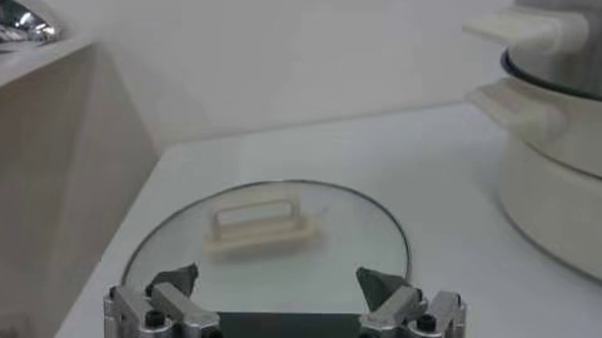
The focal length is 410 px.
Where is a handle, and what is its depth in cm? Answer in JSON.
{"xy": [543, 31], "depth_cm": 26.0}
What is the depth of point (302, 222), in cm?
39.3
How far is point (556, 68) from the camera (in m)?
0.281
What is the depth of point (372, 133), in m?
0.620
